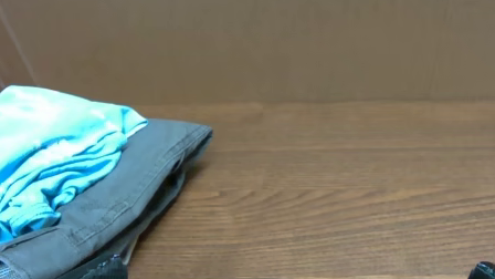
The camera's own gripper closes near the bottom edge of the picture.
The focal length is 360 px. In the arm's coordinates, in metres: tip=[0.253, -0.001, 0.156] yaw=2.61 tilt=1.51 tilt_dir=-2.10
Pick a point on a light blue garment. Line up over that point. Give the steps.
Light blue garment: at (34, 142)
Where the gripper would land: below the picture
Offset right in the picture ≈ -0.230 m
Offset up in the picture ≈ 0.204 m
Picture right, in the arm's axes = (cos(yaw), sin(yaw)) = (cos(2.61), sin(2.61)) = (-0.862, 0.507)
Picture up, in the arm's axes = (-sin(yaw), cos(yaw)) = (-0.507, -0.862)
Move = offset right · picture right + offset up · picture up = -0.230 · (-0.862, 0.507) + 0.204 · (-0.507, -0.862) = (0.095, -0.292) m
Goal = tip + move = (0.253, -0.001) + (0.095, -0.292) = (0.348, -0.293) m
Length of the move = √(0.095² + (-0.292)²) = 0.307 m
Lined up before the move (within 0.02 m)? 0.307 ≥ 0.02, so no
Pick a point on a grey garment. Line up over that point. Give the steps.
Grey garment: at (127, 198)
Where the gripper would land: below the picture
Offset right in the picture ≈ -0.145 m
Offset up in the picture ≈ 0.173 m
Picture right, in the arm's axes = (cos(yaw), sin(yaw)) = (cos(2.61), sin(2.61)) = (-0.862, 0.507)
Picture up, in the arm's axes = (-sin(yaw), cos(yaw)) = (-0.507, -0.862)
Move = offset right · picture right + offset up · picture up = -0.145 · (-0.862, 0.507) + 0.173 · (-0.507, -0.862) = (0.037, -0.223) m
Goal = tip + move = (0.253, -0.001) + (0.037, -0.223) = (0.290, -0.224) m
Length of the move = √(0.037² + (-0.223)²) = 0.226 m
Lined up before the move (within 0.02 m)? 0.226 ≥ 0.02, so no
